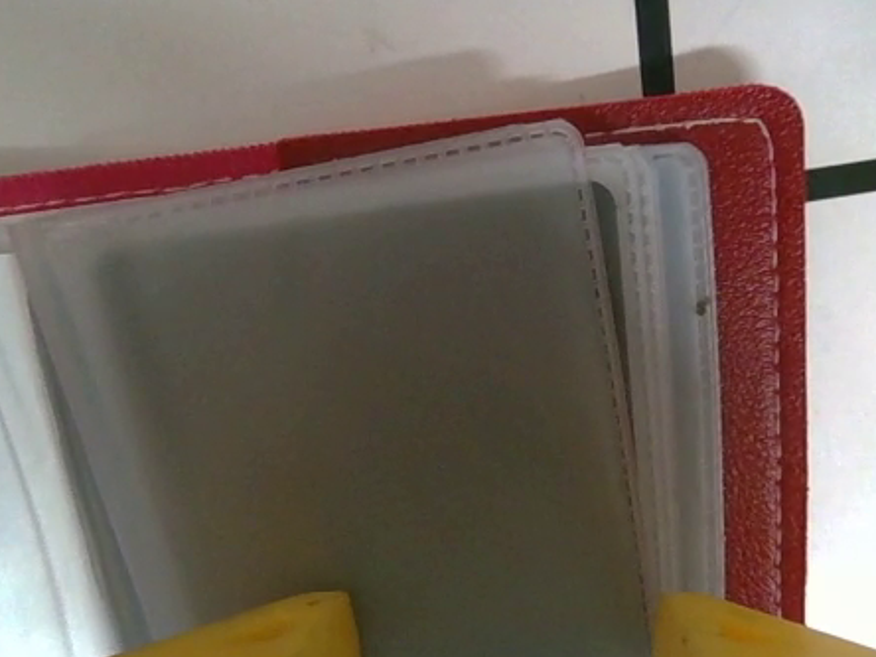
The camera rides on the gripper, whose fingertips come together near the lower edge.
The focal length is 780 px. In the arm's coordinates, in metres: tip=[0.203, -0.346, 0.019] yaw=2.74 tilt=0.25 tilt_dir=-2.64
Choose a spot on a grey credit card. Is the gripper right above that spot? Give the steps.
Grey credit card: at (494, 539)
Where the gripper would land: (498, 618)
Gap right in the picture ≈ -0.001 m
Gap up in the picture ≈ 0.010 m
Picture right, in the arm's axes = (cos(yaw), sin(yaw)) = (cos(2.74), sin(2.74)) = (-0.920, 0.391)
Picture up, in the arm's axes = (-sin(yaw), cos(yaw)) = (-0.391, -0.920)
Move = gap right × picture right + gap up × picture up = -0.001 × (-0.920, 0.391) + 0.010 × (-0.391, -0.920) = (-0.003, -0.010) m
New position = tip + move = (0.203, -0.346) + (-0.003, -0.010) = (0.200, -0.356) m
Length of the move = √((-0.003)² + (-0.010)²) = 0.010 m
Lined up (within 0.02 m)? 0.010 < 0.02, so yes
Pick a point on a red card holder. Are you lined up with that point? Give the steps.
Red card holder: at (780, 362)
Where the gripper would land: (498, 618)
Gap right in the picture ≈ 0.034 m
Gap up in the picture ≈ 0.031 m
Picture right, in the arm's axes = (cos(yaw), sin(yaw)) = (cos(2.74), sin(2.74)) = (-0.920, 0.391)
Picture up, in the arm's axes = (-sin(yaw), cos(yaw)) = (-0.391, -0.920)
Move = gap right × picture right + gap up × picture up = 0.034 × (-0.920, 0.391) + 0.031 × (-0.391, -0.920) = (-0.043, -0.015) m
New position = tip + move = (0.203, -0.346) + (-0.043, -0.015) = (0.160, -0.361) m
Length of the move = √((-0.043)² + (-0.015)²) = 0.046 m
Lined up (within 0.02 m)? 0.046 ≥ 0.02, so no
